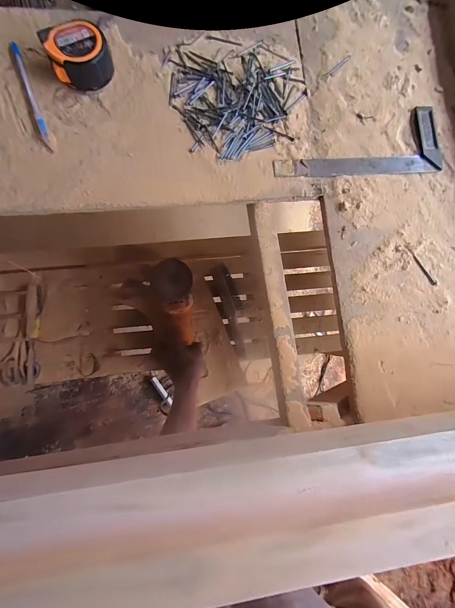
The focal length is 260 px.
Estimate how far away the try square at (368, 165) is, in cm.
38.6
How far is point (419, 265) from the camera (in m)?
0.367
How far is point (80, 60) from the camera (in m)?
0.327
